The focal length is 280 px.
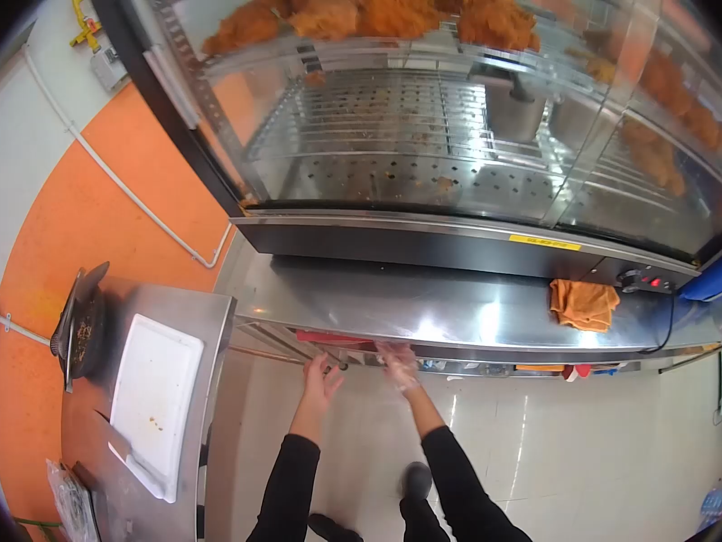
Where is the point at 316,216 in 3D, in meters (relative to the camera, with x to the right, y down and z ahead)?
(-0.059, -0.073, 0.365)

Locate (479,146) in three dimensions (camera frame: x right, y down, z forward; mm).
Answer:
(190, -204, 392)

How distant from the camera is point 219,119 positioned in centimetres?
28.0

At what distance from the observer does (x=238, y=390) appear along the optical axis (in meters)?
1.138

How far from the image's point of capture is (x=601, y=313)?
0.346 meters

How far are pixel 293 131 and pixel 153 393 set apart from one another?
0.561 m

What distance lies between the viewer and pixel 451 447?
1.190 feet

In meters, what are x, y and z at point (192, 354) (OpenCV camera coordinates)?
(-0.306, 0.147, 0.419)

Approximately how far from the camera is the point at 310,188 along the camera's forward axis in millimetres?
385

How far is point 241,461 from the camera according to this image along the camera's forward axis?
1.049 meters

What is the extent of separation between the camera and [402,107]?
1.518ft

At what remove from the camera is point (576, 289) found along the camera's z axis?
1.209 ft

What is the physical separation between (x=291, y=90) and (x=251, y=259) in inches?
52.22

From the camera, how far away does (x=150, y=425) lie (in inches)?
13.81
